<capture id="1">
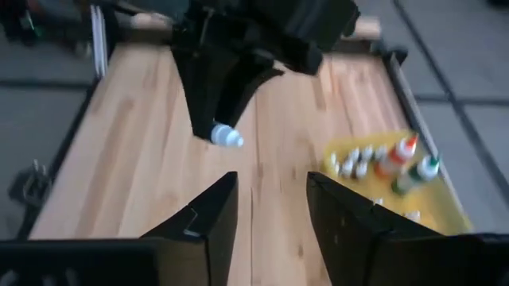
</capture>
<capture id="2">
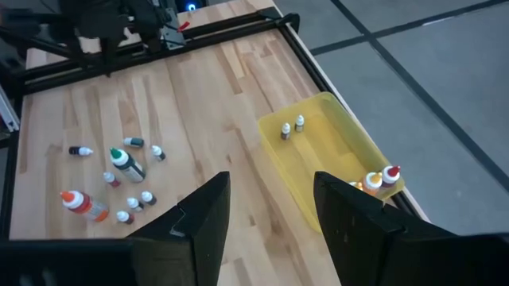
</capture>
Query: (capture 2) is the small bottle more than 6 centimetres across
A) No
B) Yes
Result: A
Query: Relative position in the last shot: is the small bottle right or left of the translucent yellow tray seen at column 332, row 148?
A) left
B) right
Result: A
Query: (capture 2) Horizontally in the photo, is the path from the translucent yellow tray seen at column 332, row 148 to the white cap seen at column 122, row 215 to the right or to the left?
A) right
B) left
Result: B
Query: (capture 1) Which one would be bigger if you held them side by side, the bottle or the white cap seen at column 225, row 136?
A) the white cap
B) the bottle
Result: B
